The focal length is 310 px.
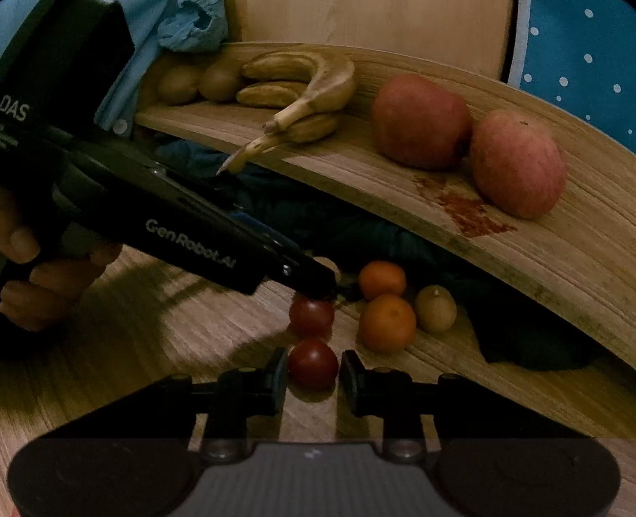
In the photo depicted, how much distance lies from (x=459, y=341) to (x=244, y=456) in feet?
0.53

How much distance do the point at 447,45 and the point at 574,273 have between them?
18.3 cm

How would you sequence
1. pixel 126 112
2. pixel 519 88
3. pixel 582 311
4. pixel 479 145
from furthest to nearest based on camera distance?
pixel 126 112
pixel 519 88
pixel 479 145
pixel 582 311

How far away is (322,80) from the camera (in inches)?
7.18

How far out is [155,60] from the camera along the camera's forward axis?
0.940 feet

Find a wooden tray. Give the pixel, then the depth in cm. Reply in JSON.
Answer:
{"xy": [564, 259], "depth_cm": 13.6}

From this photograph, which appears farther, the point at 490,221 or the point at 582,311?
the point at 490,221

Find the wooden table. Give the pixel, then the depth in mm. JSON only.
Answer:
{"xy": [141, 348], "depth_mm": 163}

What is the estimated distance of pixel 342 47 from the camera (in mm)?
222

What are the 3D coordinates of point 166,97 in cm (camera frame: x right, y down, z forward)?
(-17.5, -19.3, 30.1)

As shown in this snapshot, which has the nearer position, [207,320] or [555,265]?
[555,265]

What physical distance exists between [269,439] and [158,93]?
1.263 feet

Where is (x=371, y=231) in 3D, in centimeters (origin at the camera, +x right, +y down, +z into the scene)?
(3.1, -1.6, 18.1)

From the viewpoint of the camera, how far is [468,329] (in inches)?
7.10

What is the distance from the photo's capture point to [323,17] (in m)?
0.24

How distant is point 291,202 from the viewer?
216 millimetres

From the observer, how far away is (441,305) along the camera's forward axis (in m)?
0.17

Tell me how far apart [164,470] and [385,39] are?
11.64 inches

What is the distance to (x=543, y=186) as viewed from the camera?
0.438 feet
